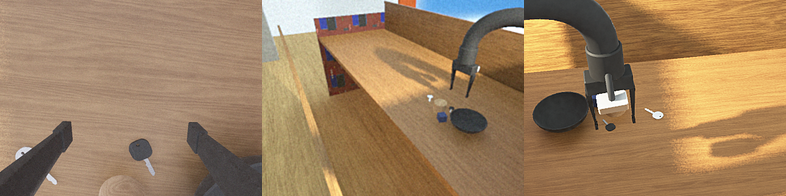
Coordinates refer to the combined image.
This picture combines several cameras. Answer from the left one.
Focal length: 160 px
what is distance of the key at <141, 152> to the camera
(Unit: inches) 7.0 inches.
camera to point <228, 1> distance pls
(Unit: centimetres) 14.5 centimetres.
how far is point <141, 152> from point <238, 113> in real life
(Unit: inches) 4.5 inches.
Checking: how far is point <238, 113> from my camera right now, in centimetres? 17.2 centimetres.
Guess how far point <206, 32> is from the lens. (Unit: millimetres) 151 millimetres.
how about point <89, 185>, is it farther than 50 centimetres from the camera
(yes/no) No.
